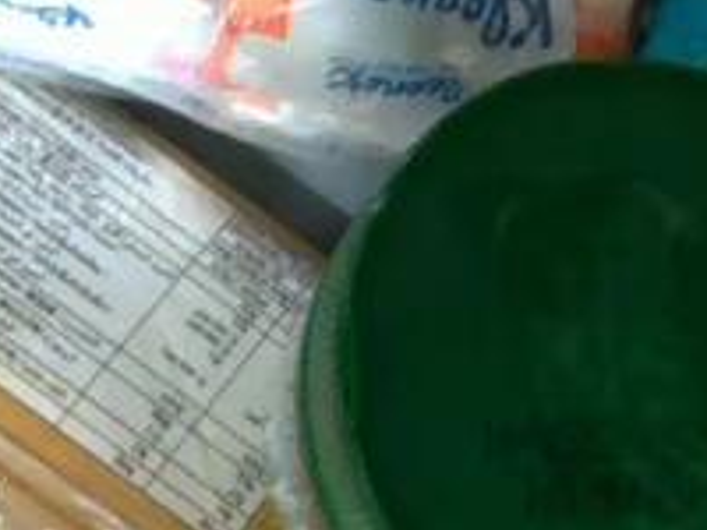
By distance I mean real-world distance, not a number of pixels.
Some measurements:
Measure the straight-line distance from the spot at pixel (x=30, y=418) to the spot at pixel (x=245, y=344). Roughly is fine.
4 centimetres
Say which is nearer to the lens: the spot at pixel (x=291, y=118) or the spot at pixel (x=185, y=287).
the spot at pixel (x=291, y=118)
the depth at the spot at pixel (x=288, y=333)? Roughly is fine.
19 centimetres
